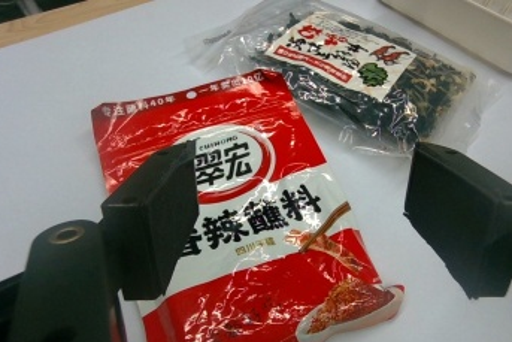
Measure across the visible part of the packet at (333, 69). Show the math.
Physical span ≈ 22.8 cm
Endpoints: (237, 21), (445, 125)
Span in pixels = √((445 − 237)² + (125 − 21)²) = 233 px
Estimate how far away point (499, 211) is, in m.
0.07
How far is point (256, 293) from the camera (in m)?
0.18
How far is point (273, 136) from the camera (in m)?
0.26
